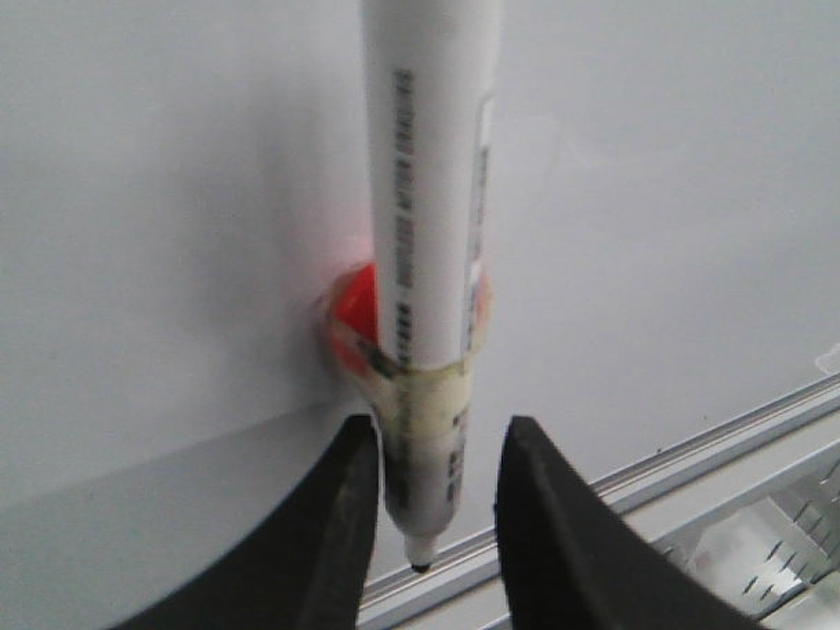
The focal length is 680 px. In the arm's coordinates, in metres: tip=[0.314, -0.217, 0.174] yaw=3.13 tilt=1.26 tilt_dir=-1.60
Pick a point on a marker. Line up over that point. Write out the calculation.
Marker: pixel (431, 18)
Where the gripper would land: (440, 464)
Error right in the image: about -0.009 m
Error up in the image: about -0.001 m
Image right, in the arm's axes = (cos(yaw), sin(yaw)) = (cos(3.13), sin(3.13)) = (-1.000, 0.012)
Image up, in the arm's axes = (-sin(yaw), cos(yaw)) = (-0.012, -1.000)
Move = error right * image right + error up * image up = -0.009 * (-1.000, 0.012) + (-0.001) * (-0.012, -1.000) = (0.009, 0.001) m
New position = tip + move = (0.314, -0.217) + (0.009, 0.001) = (0.323, -0.216) m
Length of the move = sqrt(0.009^2 + 0.001^2) = 0.009 m
Lined up already (within 0.02 m)? 0.009 < 0.02, so yes
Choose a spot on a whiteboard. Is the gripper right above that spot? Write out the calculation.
Whiteboard: pixel (685, 236)
Where the gripper would land: (440, 464)
Error right in the image: about 0.056 m
Error up in the image: about 0.061 m
Image right, in the arm's axes = (cos(yaw), sin(yaw)) = (cos(3.13), sin(3.13)) = (-1.000, 0.012)
Image up, in the arm's axes = (-sin(yaw), cos(yaw)) = (-0.012, -1.000)
Move = error right * image right + error up * image up = 0.056 * (-1.000, 0.012) + 0.061 * (-0.012, -1.000) = (-0.057, -0.060) m
New position = tip + move = (0.314, -0.217) + (-0.057, -0.060) = (0.257, -0.277) m
Length of the move = sqrt((-0.057)^2 + (-0.060)^2) = 0.083 m
Lined up (within 0.02 m)? 0.083 >= 0.02, so no
